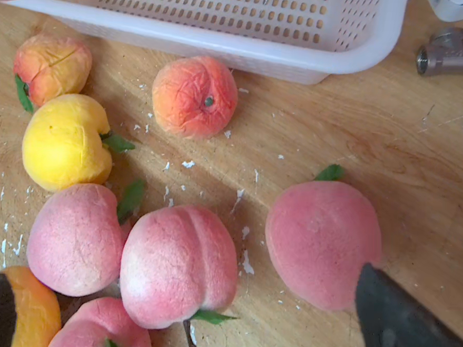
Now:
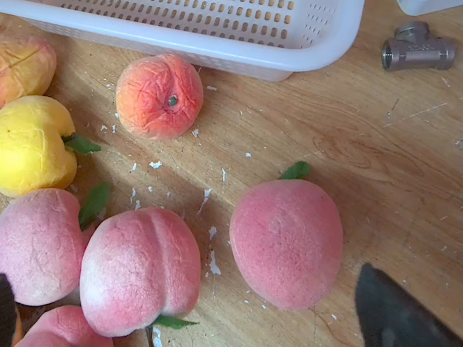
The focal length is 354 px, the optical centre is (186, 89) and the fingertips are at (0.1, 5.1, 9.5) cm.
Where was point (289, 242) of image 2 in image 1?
[329, 241]
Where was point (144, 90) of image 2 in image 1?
[181, 90]
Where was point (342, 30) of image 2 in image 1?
[384, 34]
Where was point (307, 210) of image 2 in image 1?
[346, 211]
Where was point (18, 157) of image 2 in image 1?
[59, 152]
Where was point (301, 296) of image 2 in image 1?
[340, 296]
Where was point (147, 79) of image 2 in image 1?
[184, 80]
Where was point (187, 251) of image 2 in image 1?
[225, 248]
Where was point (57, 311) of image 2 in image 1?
[96, 302]
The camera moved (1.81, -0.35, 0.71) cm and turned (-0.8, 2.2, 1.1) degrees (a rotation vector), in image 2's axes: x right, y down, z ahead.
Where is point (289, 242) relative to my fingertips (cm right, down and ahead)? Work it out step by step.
Same point in image 1: (329, 241)
Lens distortion: small
Corrected for the turn = (329, 241) rotated by (0.8, -2.2, -1.1) degrees = (315, 230)
Parallax in x = 315 - 289 = 26 px
Pixels from centre = 315 - 186 = 129 px
Depth = (focal length · move right - pixels from centre · move ahead) / parallax = (354 · 1.81 - 129 · 0.71) / 26 = (640.74 - 91.59) / 26 = 549.15 / 26 = 21.1 cm
Right of the camera ≈ 6.2 cm
Down from the camera ≈ 8.5 cm
Offset = (right, down, depth) - fingertips = (6.2, 8.5, 21.1) - (0.1, 5.1, 9.5) = (6.1, 3.4, 11.6) cm
Between the fingers? no
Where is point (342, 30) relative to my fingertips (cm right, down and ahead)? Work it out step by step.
Same point in image 1: (384, 34)
Lens distortion: small
Corrected for the turn = (384, 34) rotated by (0.8, -2.2, -1.1) degrees = (366, 26)
Parallax in x = 366 - 342 = 24 px
Pixels from centre = 366 - 186 = 180 px
Depth = (focal length · move right - pixels from centre · move ahead) / parallax = (354 · 1.81 - 180 · 0.71) / 24 = (640.74 - 127.8) / 24 = 512.94 / 24 = 21.4 cm
Right of the camera ≈ 9.5 cm
Down from the camera ≈ -3.3 cm
Offset = (right, down, depth) - fingertips = (9.5, -3.3, 21.4) - (0.1, 5.1, 9.5) = (9.4, -8.4, 11.9) cm
Between the fingers? no
